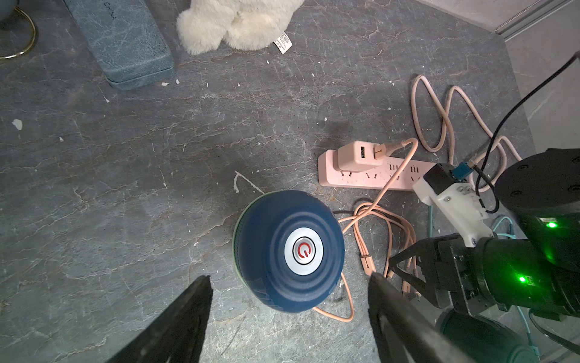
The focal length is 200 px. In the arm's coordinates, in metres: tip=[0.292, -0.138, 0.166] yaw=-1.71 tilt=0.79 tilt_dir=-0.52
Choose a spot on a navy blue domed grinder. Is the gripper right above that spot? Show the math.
Navy blue domed grinder: at (273, 227)
Where the gripper would land: (267, 272)
Offset right in the picture ≈ 0.003 m
Offset up in the picture ≈ 0.028 m
Picture right, in the arm's axes = (cos(yaw), sin(yaw)) = (cos(-1.71), sin(-1.71)) = (-0.139, -0.990)
Picture up, in the arm's axes = (-sin(yaw), cos(yaw)) = (0.990, -0.139)
Move = offset right × picture right + offset up × picture up = 0.003 × (-0.139, -0.990) + 0.028 × (0.990, -0.139) = (0.027, -0.007) m
Goal = tip + move = (0.292, -0.138) + (0.027, -0.007) = (0.319, -0.145) m
Length of the move = √(0.027² + (-0.007)²) = 0.028 m
Lined up (within 0.02 m)? 0.028 ≥ 0.02, so no
